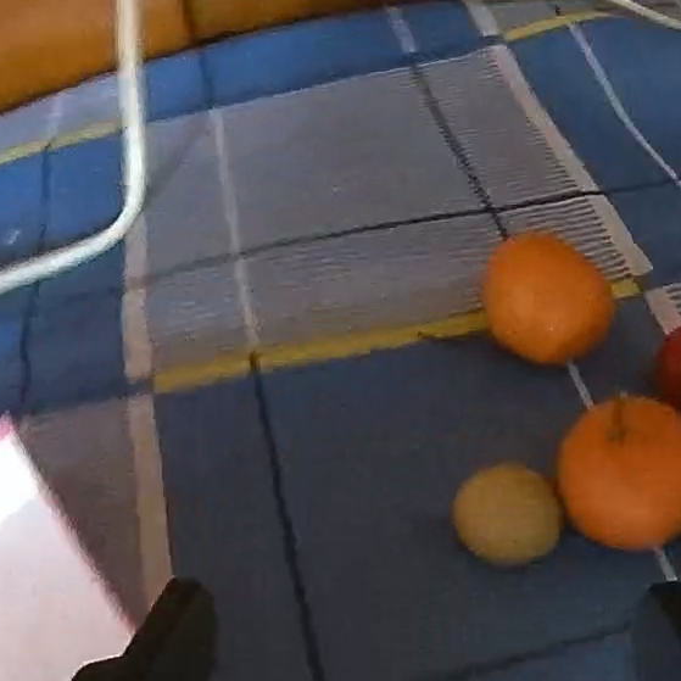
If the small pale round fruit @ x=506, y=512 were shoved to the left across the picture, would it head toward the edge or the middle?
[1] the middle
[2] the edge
[1]
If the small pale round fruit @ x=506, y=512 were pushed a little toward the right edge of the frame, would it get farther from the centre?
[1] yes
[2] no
[1]
